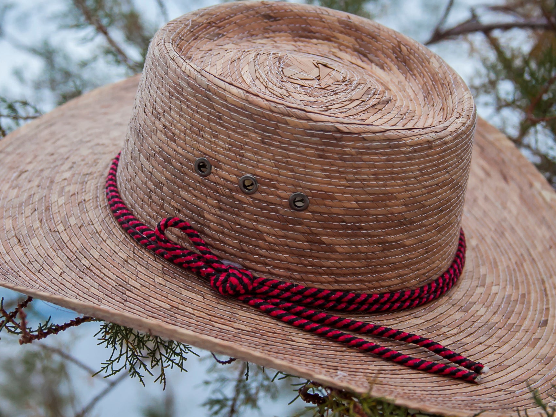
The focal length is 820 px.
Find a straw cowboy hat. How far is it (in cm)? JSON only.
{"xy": [299, 217], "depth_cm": 40.1}
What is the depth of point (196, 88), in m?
0.40
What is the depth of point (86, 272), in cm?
41.2
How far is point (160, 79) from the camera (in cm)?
41.7
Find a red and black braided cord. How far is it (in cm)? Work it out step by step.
Location: (305, 298)
Opposite edges: (111, 211), (481, 365)
Size in pixels = sqrt((481 - 111)^2 + (365 - 211)^2) = 401 px
True size: about 20.0 cm
Depth = focal length * true size / size in pixels = 820 * 20.0 / 401 = 40.9 cm
